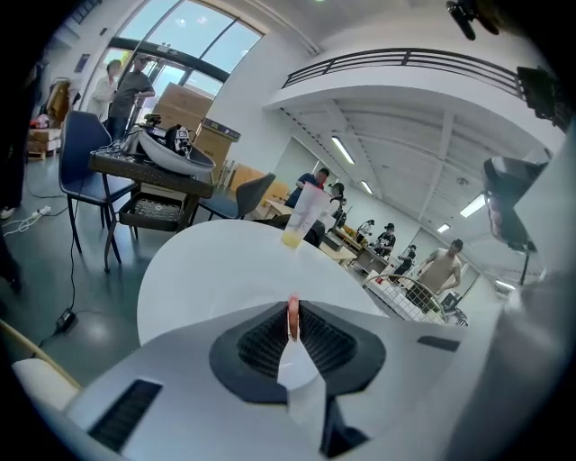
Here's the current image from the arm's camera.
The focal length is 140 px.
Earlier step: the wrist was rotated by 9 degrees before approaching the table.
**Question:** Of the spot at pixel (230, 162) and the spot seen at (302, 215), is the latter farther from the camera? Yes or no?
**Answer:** no

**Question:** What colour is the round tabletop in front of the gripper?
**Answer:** White.

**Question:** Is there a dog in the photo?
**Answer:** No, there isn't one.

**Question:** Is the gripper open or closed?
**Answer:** The gripper looks closed, with its jaws together.

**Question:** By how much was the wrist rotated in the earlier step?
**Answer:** The wrist was rotated by 9 degrees.

